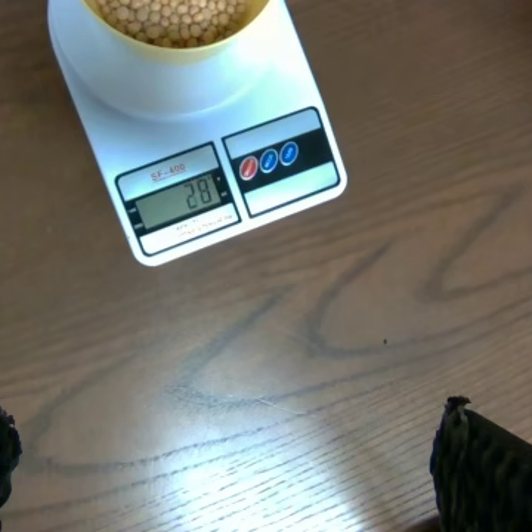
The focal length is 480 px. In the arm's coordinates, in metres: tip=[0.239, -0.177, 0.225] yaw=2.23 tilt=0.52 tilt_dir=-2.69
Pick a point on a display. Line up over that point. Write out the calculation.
Display: at (188, 198)
Where the gripper would land: (187, 333)
Offset right in the image ≈ -0.002 m
Offset up in the image ≈ 0.089 m
Image right, in the arm's axes = (cos(yaw), sin(yaw)) = (cos(2.23), sin(2.23)) = (-0.612, 0.790)
Image up, in the arm's axes = (-sin(yaw), cos(yaw)) = (-0.790, -0.612)
Move = offset right × image right + offset up × image up = -0.002 × (-0.612, 0.790) + 0.089 × (-0.790, -0.612) = (-0.069, -0.056) m
New position = tip + move = (0.239, -0.177) + (-0.069, -0.056) = (0.170, -0.233) m
Distance to move = √((-0.069)² + (-0.056)²) = 0.089 m
Lined up before moving (within 0.02 m)? 0.089 ≥ 0.02, so no
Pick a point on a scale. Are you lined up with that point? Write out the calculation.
Scale: at (207, 127)
Where the gripper would land: (187, 333)
Offset right in the image ≈ 0.009 m
Offset up in the image ≈ 0.134 m
Image right, in the arm's axes = (cos(yaw), sin(yaw)) = (cos(2.23), sin(2.23)) = (-0.612, 0.790)
Image up, in the arm's axes = (-sin(yaw), cos(yaw)) = (-0.790, -0.612)
Move = offset right × image right + offset up × image up = 0.009 × (-0.612, 0.790) + 0.134 × (-0.790, -0.612) = (-0.111, -0.075) m
New position = tip + move = (0.239, -0.177) + (-0.111, -0.075) = (0.128, -0.252) m
Distance to move = √((-0.111)² + (-0.075)²) = 0.134 m
Lined up (within 0.02 m)? 0.134 ≥ 0.02, so no
